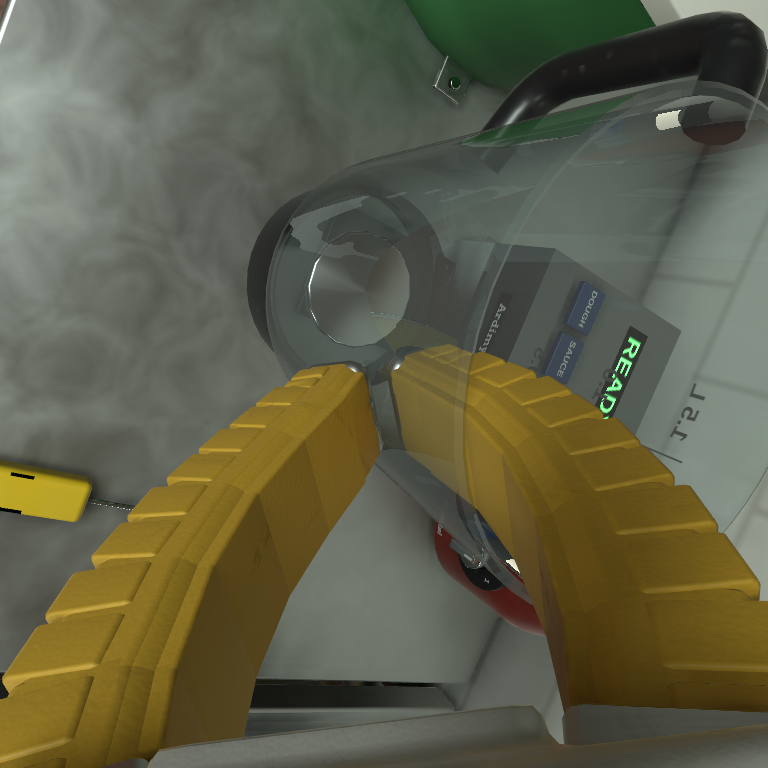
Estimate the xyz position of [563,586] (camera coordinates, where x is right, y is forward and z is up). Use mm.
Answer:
(23, 76, -26)

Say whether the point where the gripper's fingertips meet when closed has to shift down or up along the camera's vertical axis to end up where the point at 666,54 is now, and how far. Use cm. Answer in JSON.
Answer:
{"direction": "up", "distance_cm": 11.3}

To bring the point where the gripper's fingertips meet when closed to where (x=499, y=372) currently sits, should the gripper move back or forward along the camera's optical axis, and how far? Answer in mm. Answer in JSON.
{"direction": "back", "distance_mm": 34}

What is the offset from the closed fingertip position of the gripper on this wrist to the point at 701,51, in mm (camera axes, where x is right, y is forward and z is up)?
(97, 14, 107)

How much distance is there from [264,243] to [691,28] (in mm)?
189

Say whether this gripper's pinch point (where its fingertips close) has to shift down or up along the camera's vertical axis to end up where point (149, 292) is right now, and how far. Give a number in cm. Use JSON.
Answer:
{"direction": "up", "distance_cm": 7.0}

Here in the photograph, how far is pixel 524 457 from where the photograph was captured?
0.10 metres

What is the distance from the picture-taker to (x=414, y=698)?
693 millimetres

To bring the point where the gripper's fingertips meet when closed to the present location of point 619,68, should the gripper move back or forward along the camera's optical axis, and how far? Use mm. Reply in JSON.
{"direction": "forward", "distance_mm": 43}

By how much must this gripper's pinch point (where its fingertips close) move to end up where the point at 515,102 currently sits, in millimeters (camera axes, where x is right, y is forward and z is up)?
(54, 80, 123)

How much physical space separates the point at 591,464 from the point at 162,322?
395mm

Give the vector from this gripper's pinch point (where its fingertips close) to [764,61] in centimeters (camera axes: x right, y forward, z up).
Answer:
(10.9, 0.3, 9.8)

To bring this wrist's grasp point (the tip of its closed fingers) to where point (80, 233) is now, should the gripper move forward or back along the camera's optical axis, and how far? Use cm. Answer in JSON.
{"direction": "forward", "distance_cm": 22.6}

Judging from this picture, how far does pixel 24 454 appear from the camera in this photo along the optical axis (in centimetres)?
41.2

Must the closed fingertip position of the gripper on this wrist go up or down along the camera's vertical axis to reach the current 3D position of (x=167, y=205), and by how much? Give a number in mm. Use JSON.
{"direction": "up", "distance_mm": 130}

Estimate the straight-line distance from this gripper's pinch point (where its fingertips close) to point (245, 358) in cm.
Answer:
32.3

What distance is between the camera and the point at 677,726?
53 millimetres

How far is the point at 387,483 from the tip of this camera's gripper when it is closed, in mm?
413

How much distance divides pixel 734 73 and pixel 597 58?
6.1 centimetres

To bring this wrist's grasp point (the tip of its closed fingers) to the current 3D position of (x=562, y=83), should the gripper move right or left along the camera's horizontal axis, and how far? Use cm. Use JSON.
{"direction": "right", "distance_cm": 7.0}
